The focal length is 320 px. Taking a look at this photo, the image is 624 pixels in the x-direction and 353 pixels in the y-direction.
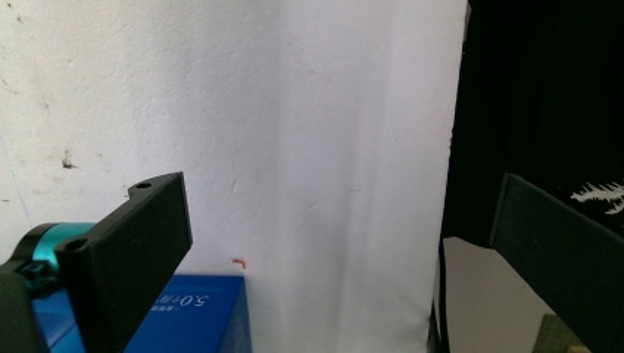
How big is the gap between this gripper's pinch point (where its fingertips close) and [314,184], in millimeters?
105

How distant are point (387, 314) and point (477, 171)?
14.9 cm

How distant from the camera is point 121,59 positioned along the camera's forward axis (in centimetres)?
19.5

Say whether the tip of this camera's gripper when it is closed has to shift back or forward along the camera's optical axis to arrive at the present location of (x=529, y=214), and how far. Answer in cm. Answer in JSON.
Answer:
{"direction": "back", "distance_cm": 3.1}

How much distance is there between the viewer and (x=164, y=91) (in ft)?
0.658

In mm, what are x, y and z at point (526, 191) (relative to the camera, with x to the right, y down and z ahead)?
(56, 4, 84)

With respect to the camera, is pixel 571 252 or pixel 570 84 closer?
pixel 571 252

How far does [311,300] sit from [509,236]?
0.186 m

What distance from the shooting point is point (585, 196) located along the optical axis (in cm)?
27.5

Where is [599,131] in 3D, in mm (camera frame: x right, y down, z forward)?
(234, -37, 258)

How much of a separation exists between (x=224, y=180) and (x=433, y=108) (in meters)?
0.145

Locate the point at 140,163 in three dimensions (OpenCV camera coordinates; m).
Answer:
(-0.117, -0.009, 0.216)

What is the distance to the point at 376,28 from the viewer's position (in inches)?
7.34

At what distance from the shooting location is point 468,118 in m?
0.278

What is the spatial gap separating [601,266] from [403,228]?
164mm

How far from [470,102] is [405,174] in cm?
11.5

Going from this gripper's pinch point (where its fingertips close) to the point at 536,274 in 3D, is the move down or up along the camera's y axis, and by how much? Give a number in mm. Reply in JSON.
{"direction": "down", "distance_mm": 18}

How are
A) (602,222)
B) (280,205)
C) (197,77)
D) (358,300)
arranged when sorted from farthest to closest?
(358,300) → (280,205) → (197,77) → (602,222)

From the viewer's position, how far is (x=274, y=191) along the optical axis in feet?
0.723

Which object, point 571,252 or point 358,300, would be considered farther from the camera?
point 358,300

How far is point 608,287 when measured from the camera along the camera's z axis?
63mm

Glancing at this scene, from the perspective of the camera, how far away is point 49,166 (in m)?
0.218

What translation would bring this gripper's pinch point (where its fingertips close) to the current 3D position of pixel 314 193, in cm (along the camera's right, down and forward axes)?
(-0.8, 0.4, 10.6)

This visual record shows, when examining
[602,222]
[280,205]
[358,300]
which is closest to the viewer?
[602,222]

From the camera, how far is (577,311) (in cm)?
7.0

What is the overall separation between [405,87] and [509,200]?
4.85 inches

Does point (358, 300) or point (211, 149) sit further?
point (358, 300)
